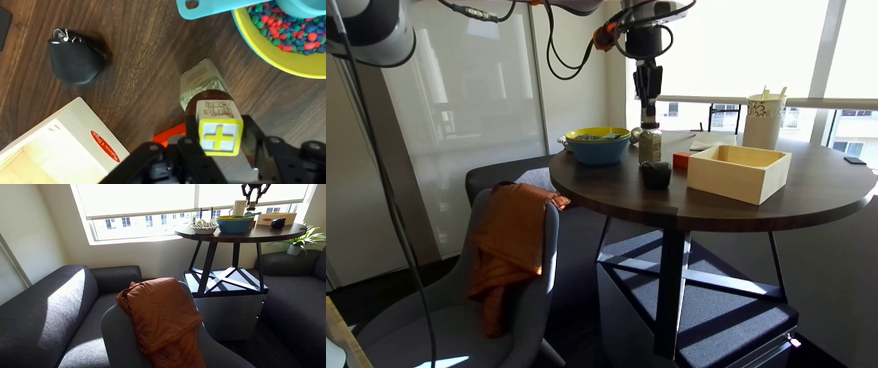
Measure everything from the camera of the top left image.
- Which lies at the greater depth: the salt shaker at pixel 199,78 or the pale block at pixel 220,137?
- Probably the salt shaker.
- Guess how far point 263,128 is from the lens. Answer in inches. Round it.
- I'd say 12 inches.
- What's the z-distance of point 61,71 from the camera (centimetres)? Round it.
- Approximately 24 centimetres.
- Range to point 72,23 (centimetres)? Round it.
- Somewhere near 28 centimetres.
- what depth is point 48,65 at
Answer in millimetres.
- Its depth is about 297 millimetres.
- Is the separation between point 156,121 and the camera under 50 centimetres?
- yes
